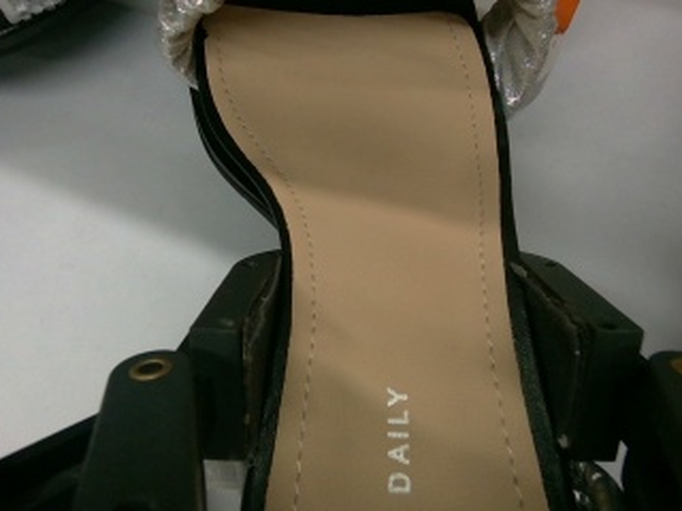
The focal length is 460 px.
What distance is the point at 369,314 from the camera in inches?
3.30

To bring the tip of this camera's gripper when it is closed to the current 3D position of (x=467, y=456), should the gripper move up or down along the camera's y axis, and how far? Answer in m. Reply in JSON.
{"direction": "down", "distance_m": 0.024}

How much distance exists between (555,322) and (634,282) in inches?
3.17

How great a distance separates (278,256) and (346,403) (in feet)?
0.108

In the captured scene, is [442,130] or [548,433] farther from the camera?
[442,130]

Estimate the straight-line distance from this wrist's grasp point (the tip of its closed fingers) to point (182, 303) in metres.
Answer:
0.067

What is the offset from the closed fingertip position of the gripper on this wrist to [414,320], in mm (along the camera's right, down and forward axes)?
(1, 5, -29)

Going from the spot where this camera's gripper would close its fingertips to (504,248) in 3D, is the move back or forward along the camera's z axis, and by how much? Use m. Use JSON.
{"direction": "back", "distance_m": 0.021}

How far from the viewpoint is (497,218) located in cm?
9.3

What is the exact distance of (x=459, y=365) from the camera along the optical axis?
7.9cm

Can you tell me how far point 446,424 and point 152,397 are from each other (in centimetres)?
4.4

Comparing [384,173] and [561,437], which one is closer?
[561,437]

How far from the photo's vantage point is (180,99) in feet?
0.537

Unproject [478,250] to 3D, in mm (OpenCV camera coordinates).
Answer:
(27, -1, 91)

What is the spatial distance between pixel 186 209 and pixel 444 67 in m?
0.090

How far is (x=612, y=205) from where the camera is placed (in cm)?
14.3

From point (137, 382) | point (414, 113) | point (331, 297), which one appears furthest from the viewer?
point (414, 113)

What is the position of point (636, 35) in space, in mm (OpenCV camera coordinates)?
(107, -80, 163)

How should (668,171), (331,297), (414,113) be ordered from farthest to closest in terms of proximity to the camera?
1. (668,171)
2. (414,113)
3. (331,297)

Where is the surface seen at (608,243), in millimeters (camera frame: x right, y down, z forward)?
(82, -4, 140)

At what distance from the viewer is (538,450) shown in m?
0.070

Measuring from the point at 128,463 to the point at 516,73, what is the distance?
11.7 centimetres

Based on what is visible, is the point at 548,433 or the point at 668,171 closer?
the point at 548,433

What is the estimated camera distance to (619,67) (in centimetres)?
15.9

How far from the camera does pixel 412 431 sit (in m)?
0.073

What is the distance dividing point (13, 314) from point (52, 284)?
14mm

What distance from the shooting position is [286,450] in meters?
0.071
